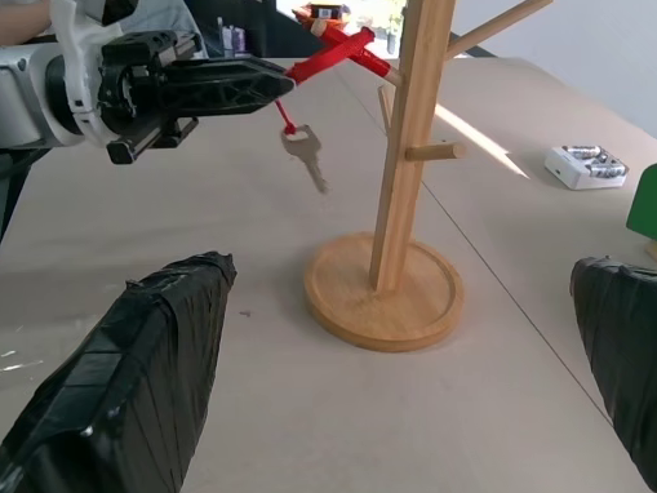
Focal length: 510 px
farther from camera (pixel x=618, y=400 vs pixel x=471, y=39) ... pixel x=471, y=39
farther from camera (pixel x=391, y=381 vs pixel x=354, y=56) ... pixel x=391, y=381
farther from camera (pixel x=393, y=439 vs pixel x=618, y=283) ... pixel x=393, y=439
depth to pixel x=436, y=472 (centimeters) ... 29.2
